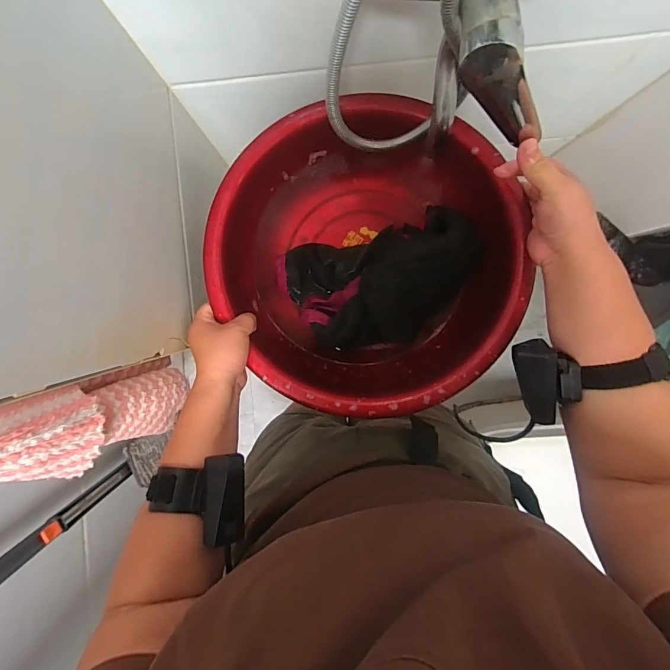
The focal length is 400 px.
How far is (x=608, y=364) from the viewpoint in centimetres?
33.3

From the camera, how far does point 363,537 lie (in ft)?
0.880

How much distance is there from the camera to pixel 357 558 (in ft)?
0.832

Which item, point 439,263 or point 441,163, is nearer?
point 439,263

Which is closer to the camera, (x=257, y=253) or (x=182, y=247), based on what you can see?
(x=182, y=247)

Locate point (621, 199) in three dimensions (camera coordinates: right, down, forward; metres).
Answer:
(0.492, -0.238, 0.679)

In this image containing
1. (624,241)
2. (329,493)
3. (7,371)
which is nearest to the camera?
(7,371)

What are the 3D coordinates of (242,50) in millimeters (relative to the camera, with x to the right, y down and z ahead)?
(-106, -325, 419)

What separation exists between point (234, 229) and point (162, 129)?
14.1 cm

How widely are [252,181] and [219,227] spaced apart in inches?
2.84

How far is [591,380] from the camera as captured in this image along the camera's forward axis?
0.342 m

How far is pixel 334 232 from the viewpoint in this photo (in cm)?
56.3

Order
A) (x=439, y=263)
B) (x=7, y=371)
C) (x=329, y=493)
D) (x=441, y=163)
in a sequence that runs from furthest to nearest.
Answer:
(x=441, y=163) > (x=439, y=263) > (x=329, y=493) > (x=7, y=371)

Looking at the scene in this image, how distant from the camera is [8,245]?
0.219 m

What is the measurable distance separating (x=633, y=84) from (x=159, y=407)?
0.769m

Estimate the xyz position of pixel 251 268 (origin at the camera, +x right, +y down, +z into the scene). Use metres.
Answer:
(-0.112, -0.092, 0.523)

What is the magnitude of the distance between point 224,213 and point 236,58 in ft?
0.590

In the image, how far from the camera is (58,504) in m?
0.742

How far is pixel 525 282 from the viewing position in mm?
435

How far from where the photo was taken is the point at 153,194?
16.11 inches

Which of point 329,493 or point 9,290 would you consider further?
point 329,493

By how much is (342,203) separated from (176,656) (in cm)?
49.5

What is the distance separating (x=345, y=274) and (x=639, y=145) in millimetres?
533
